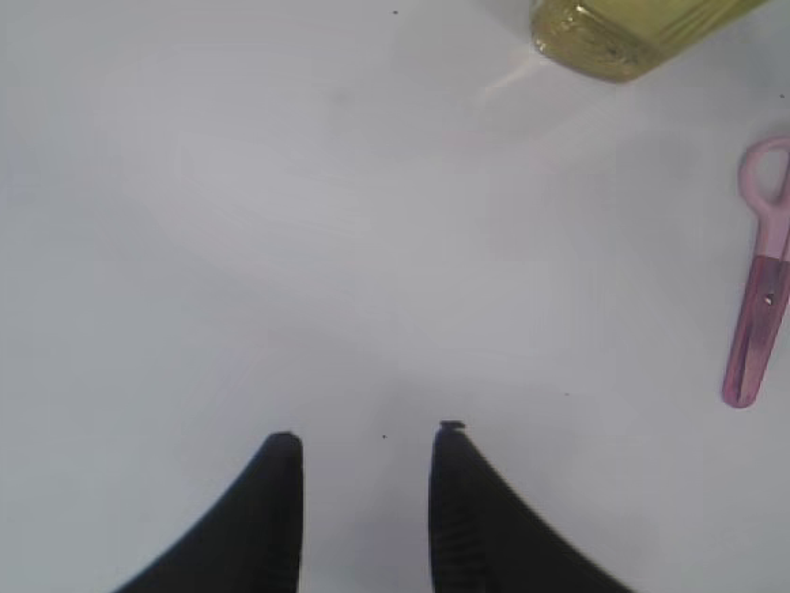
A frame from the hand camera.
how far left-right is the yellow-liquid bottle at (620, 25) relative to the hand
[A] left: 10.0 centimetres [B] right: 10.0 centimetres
B

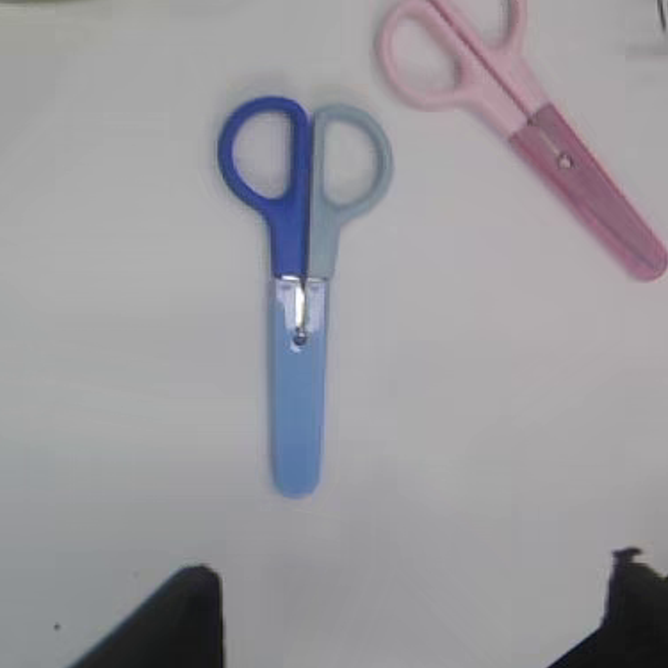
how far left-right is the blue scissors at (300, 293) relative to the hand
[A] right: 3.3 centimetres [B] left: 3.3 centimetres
B

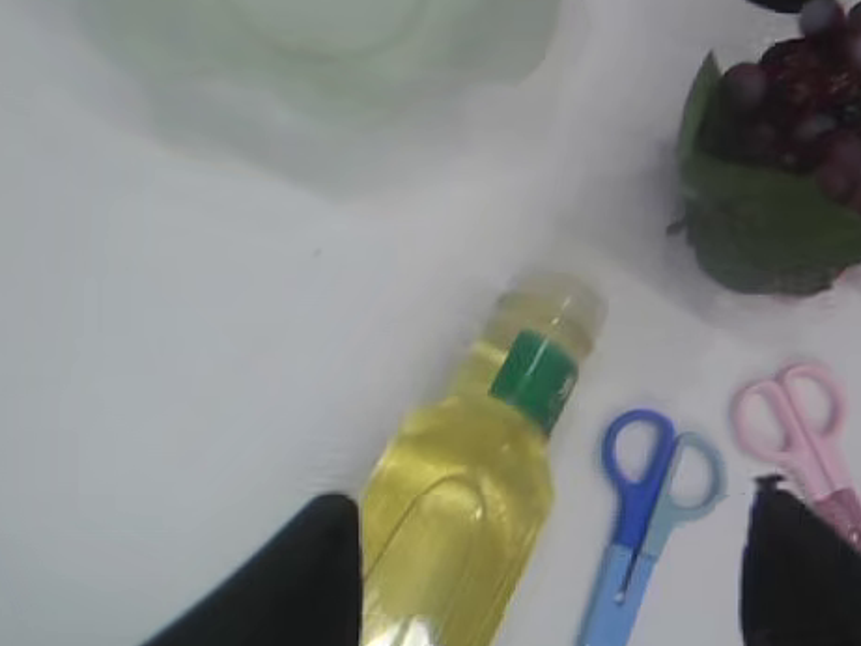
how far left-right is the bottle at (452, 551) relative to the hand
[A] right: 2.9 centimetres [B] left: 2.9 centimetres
B

